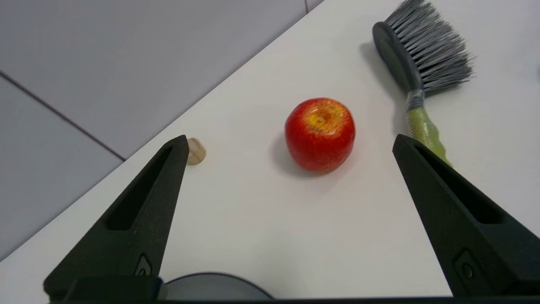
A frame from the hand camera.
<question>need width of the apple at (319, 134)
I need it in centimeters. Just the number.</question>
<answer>7.4</answer>
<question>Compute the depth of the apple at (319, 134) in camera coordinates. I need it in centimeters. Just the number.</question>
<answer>27.8</answer>
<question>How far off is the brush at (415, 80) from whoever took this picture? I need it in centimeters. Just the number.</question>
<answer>31.8</answer>
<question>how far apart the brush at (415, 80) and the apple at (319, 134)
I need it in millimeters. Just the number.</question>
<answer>143</answer>
